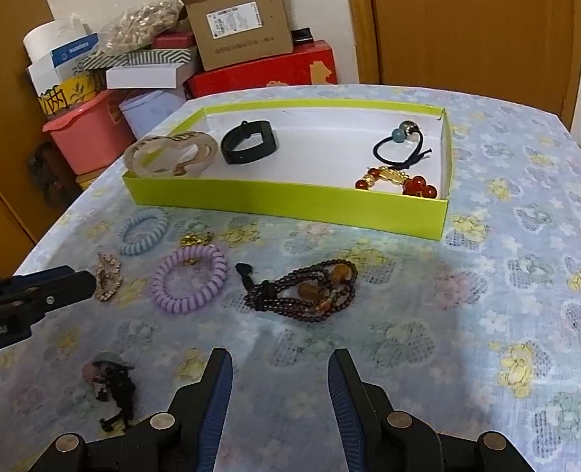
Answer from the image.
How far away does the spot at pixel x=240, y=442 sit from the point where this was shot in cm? 13 cm.
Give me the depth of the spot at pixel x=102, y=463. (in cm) 5 cm.
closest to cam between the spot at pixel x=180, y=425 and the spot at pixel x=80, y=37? The spot at pixel x=180, y=425.
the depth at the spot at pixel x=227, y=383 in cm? 10 cm.
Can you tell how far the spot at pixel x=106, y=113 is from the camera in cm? 77 cm.
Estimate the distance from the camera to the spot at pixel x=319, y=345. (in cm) 16 cm.
